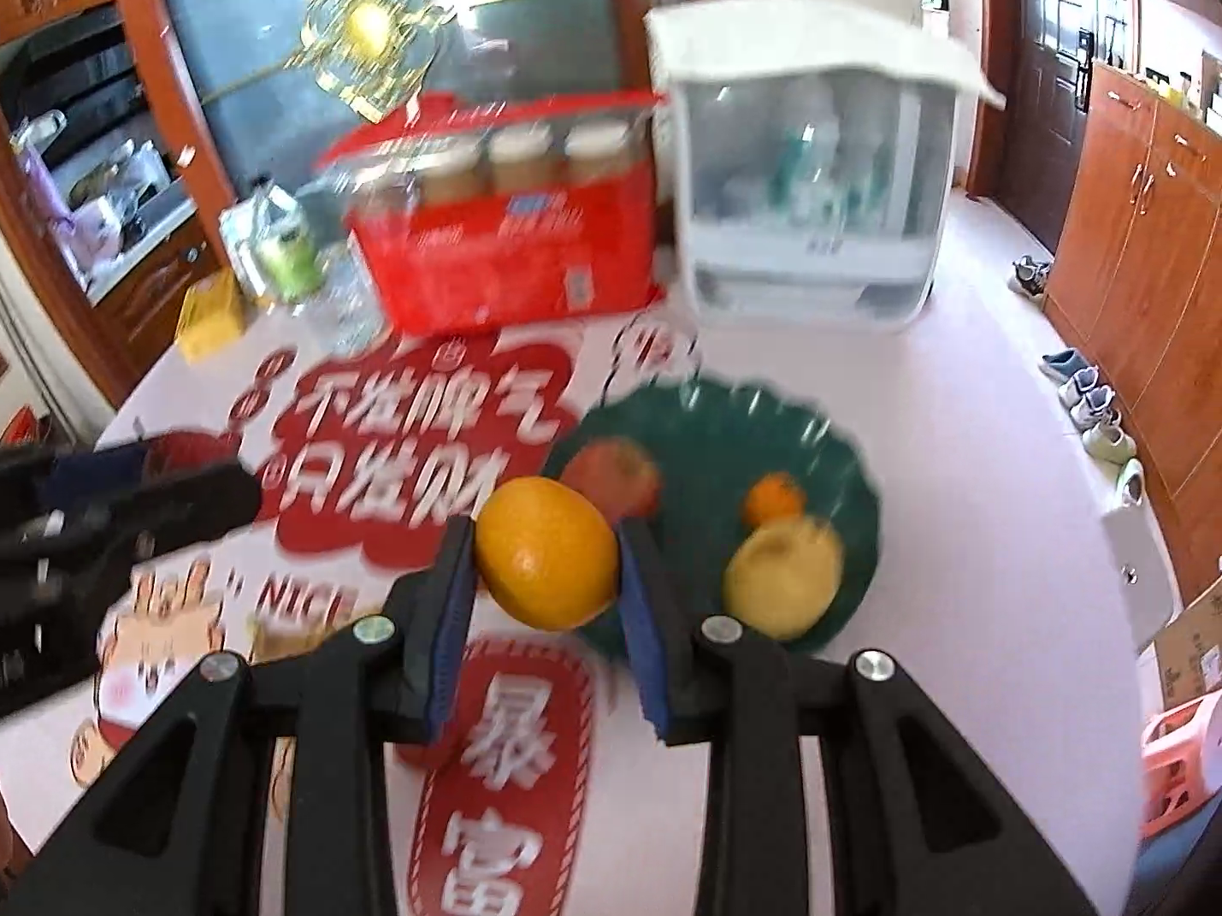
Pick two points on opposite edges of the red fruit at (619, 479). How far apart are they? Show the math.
Real size ≈ 6.1 cm
Edges: (582, 448), (656, 510)
Apparent size = √((656 − 582)² + (510 − 448)²) = 97 px
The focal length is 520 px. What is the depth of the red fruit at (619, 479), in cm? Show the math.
Distance = focal length × real size ÷ apparent size = 520 × 6.1 ÷ 97 = 32.7 cm
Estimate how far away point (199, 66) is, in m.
0.523
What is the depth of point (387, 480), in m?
0.423
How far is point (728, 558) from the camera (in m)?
0.313
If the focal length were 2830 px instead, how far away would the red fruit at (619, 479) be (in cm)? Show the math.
Distance = focal length × real size ÷ apparent size = 2830 × 6.1 ÷ 97 = 178.0 cm
